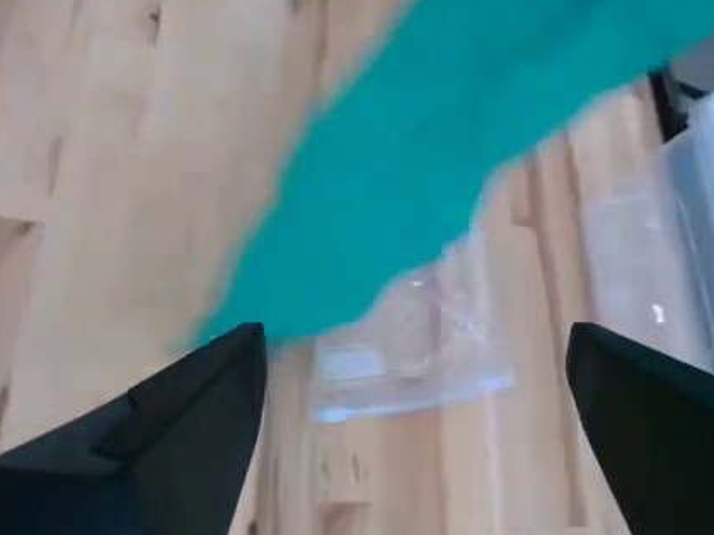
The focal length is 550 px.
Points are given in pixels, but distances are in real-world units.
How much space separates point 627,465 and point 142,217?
33.3 cm

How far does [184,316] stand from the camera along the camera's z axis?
1.151 feet

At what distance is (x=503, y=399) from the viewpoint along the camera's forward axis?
1.383 feet

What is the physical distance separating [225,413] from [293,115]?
376mm

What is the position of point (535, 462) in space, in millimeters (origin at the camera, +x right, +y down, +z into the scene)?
(136, 147, 415)

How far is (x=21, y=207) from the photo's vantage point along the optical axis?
0.33 m

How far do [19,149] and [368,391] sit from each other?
27.1 centimetres

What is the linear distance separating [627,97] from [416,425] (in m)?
0.46

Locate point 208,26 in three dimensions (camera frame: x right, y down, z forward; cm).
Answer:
(-11.4, -18.7, 42.6)

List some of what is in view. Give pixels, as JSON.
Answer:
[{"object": "bandage", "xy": [510, 125]}, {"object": "crinkled clear plastic wrapper", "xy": [408, 363]}]

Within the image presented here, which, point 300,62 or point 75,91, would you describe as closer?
point 75,91

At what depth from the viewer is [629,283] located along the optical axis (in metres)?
0.51

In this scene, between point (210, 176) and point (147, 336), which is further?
point (210, 176)

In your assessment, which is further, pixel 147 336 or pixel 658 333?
pixel 658 333

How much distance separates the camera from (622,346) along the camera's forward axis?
90 millimetres

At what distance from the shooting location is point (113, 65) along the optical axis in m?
0.39

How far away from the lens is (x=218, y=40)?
425 mm

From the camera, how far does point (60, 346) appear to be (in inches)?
12.54
